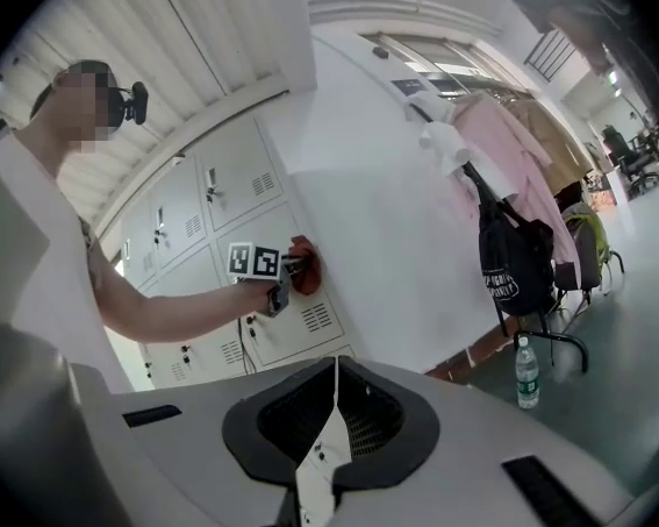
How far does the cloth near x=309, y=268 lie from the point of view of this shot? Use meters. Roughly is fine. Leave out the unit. 0.44
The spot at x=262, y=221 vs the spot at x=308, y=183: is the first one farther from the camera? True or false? False
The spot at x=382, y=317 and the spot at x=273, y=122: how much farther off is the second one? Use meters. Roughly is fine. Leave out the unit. 0.28
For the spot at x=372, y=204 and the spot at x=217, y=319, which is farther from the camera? spot at x=372, y=204
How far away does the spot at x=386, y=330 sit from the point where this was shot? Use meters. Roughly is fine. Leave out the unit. 0.85
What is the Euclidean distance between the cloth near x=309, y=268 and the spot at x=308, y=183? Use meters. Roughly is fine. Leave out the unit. 0.77
